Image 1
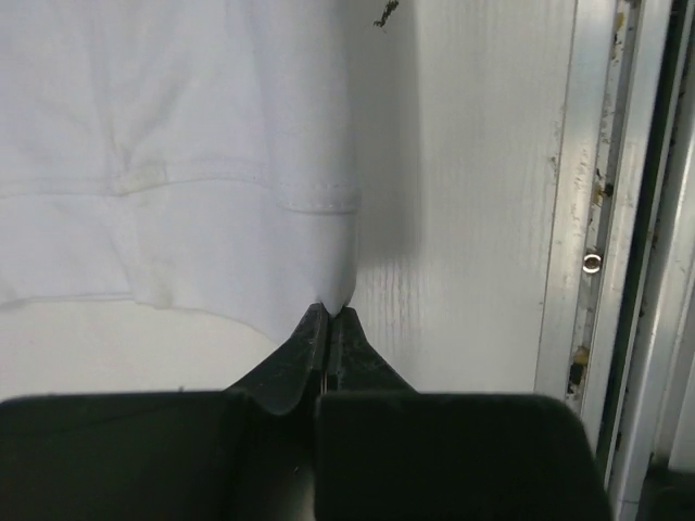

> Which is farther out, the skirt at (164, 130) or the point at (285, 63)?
skirt at (164, 130)
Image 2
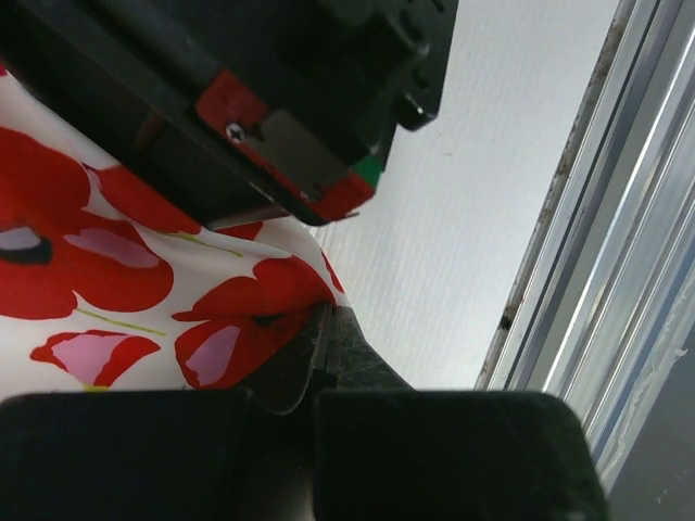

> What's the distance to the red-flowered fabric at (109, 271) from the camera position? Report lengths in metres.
0.118
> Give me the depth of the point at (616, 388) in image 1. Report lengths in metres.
0.199
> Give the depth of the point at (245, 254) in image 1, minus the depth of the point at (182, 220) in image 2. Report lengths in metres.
0.099
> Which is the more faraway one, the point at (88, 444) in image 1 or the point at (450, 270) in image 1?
point at (450, 270) in image 1
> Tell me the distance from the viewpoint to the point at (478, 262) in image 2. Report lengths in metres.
0.167
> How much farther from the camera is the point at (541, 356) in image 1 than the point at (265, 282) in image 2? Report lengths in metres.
0.068
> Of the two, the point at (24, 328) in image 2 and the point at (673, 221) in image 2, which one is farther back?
point at (673, 221) in image 2
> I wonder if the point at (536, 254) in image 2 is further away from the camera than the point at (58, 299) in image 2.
Yes
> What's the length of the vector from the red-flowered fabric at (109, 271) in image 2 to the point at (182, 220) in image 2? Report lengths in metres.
0.025
